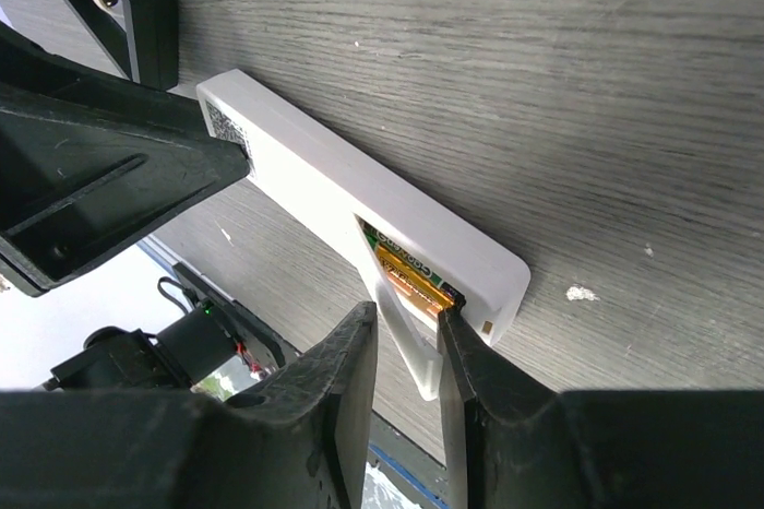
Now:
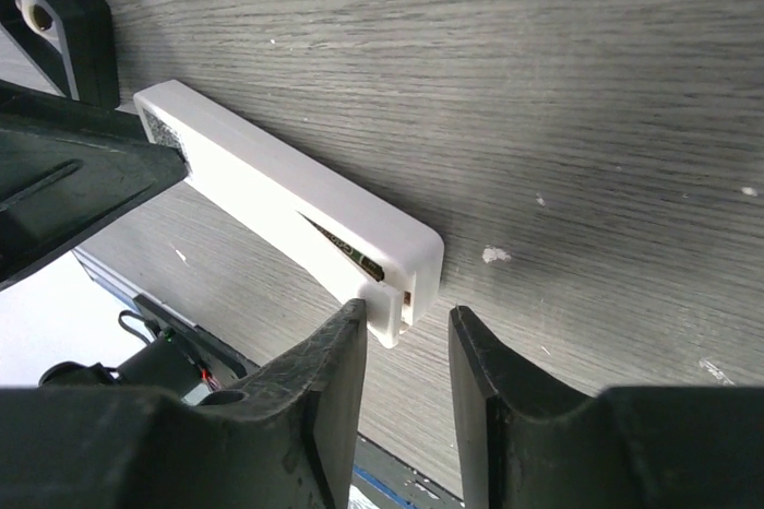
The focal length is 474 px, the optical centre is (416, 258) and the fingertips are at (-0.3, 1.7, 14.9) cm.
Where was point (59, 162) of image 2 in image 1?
[125, 155]
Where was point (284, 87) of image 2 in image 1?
[363, 92]
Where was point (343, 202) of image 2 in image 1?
[422, 221]
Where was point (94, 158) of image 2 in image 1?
[159, 153]
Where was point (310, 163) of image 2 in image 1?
[387, 174]
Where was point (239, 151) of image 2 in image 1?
[309, 155]
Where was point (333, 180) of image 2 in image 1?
[412, 196]
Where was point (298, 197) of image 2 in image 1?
[372, 211]
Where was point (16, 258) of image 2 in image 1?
[79, 250]
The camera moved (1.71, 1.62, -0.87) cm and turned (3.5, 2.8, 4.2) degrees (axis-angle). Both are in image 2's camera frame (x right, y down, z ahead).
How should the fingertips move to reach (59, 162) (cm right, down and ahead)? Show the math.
Same point in image 1: (125, 155)
Lens distortion: small
Without the rotation = (125, 155) rotated by (-3.5, -2.8, -4.2) degrees = (89, 205)
Shift in y = 205 - 162 = 43 px
Pixels from centre = 205 - 258 = -53 px
Depth = (focal length * move down - pixels from centre * move ahead) / shift = (474 * 1.62 - (-53) * (-0.87)) / 43 = (767.88 - 46.11) / 43 = 721.77 / 43 = 16.8 cm
Right of the camera ~ -12.8 cm
Down from the camera ~ -3.5 cm
Offset = (right, down, depth) - fingertips = (-12.8, -3.5, 16.8) - (-0.3, 1.7, 14.9) = (-12.5, -5.2, 1.9) cm
Is that point where the fingertips would close? no
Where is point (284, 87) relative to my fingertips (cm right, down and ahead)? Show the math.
Same point in image 1: (363, 92)
Lens distortion: small
Without the rotation = (363, 92) rotated by (-3.5, -2.8, -4.2) degrees = (330, 128)
Shift in x = 330 - 284 = 46 px
Pixels from centre = 330 - 416 = -86 px
Depth = (focal length * move right - pixels from centre * move ahead) / shift = (474 * 1.71 - (-86) * (-0.87)) / 46 = (810.54 - 74.82) / 46 = 735.72 / 46 = 16.0 cm
Right of the camera = (x - centre x) * depth / focal length = (284 - 416) * 16.0 / 474 = -4.5 cm
Down from the camera = (y - centre y) * depth / focal length = (87 - 258) * 16.0 / 474 = -5.8 cm
Offset = (right, down, depth) - fingertips = (-4.5, -5.8, 16.0) - (-0.3, 1.7, 14.9) = (-4.2, -7.5, 1.1) cm
Is that point where the fingertips would close? no
